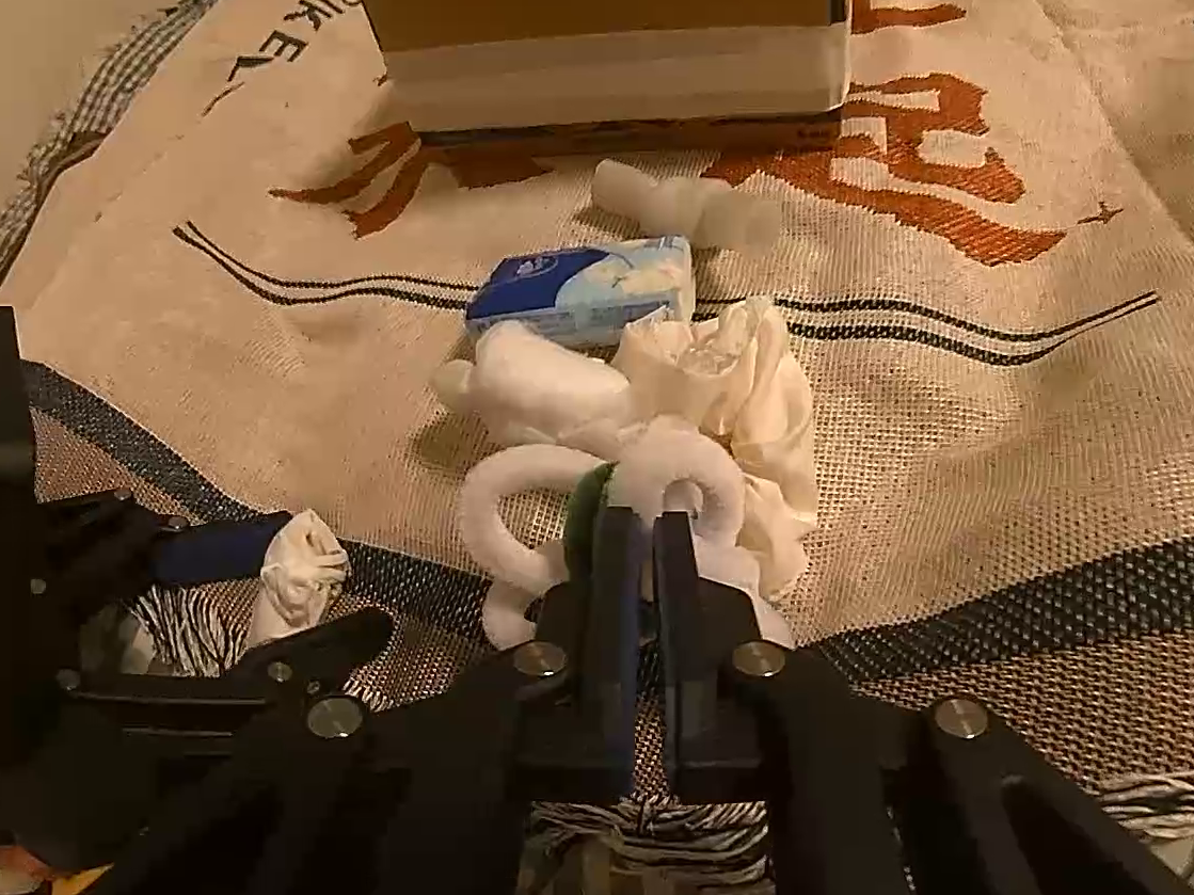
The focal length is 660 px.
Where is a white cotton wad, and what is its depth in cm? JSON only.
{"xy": [538, 378], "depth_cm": 17.6}
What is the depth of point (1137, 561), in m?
0.097
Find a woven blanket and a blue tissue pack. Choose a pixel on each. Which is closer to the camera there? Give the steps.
Woven blanket: at (1071, 442), depth ≈ 13.9 cm
Blue tissue pack: at (584, 285), depth ≈ 20.8 cm
Comparison: 13.9 < 20.8
Answer: woven blanket
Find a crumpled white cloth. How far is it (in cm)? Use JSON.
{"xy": [751, 378], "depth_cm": 17.4}
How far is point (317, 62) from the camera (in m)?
0.454
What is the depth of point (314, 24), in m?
0.481
